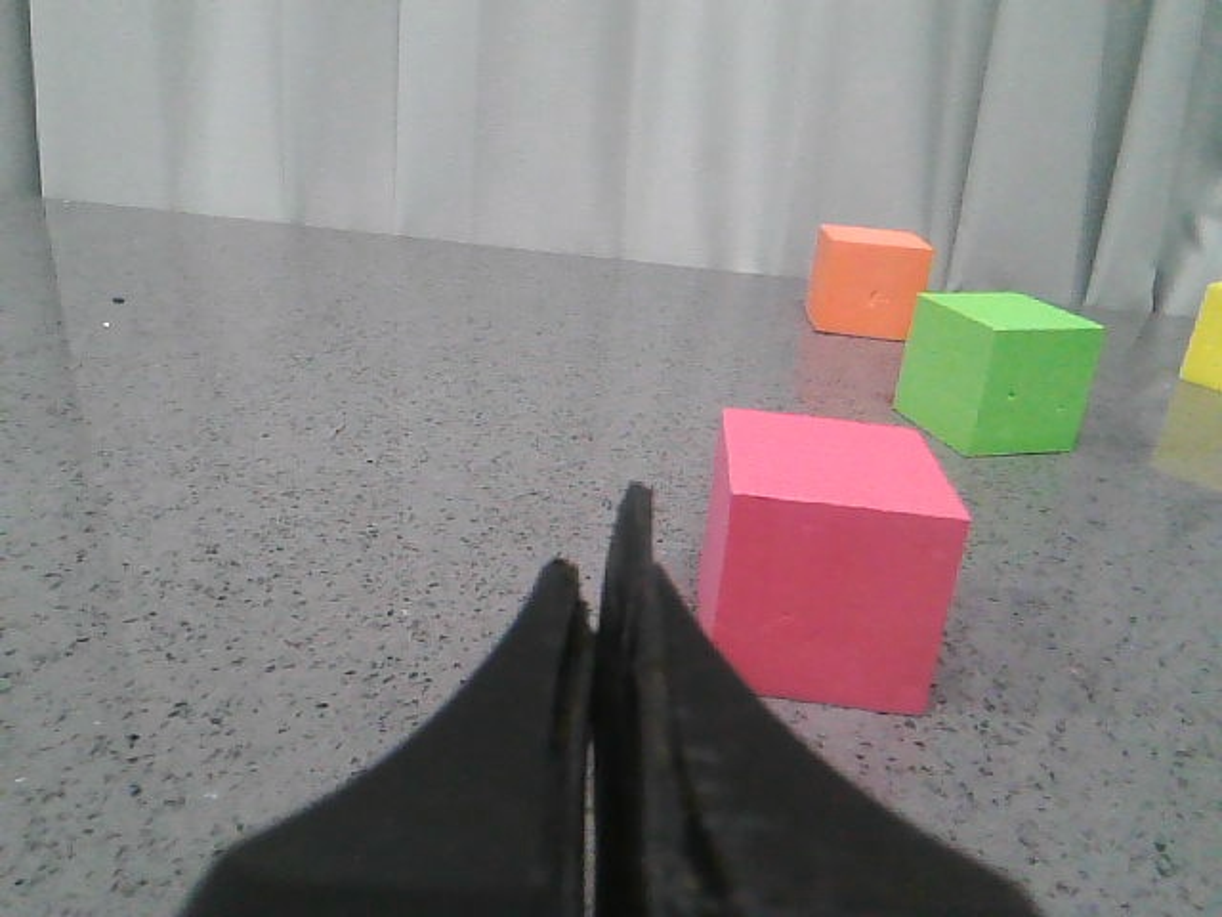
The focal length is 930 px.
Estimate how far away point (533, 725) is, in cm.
7.5
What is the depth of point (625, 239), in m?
0.756
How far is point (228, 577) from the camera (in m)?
0.286
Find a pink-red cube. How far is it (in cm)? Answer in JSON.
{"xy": [829, 554], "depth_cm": 24.0}
